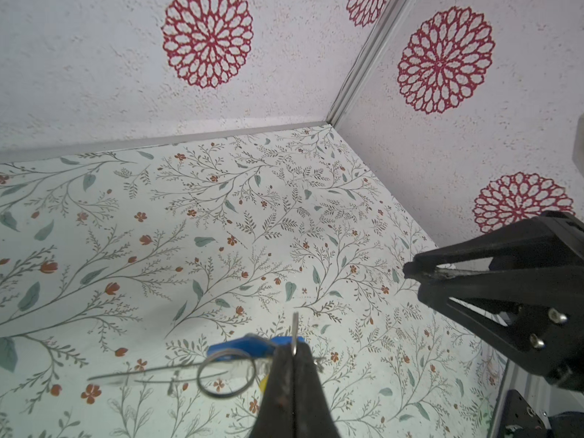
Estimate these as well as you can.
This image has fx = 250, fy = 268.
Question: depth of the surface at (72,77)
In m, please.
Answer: 0.359m

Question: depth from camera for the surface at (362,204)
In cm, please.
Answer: 62.1cm

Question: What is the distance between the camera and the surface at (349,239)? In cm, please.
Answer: 53.3cm

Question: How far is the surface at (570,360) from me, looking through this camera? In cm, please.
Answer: 13.6cm

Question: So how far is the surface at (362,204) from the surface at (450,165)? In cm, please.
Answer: 25.7cm

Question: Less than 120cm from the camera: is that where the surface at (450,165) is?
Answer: yes

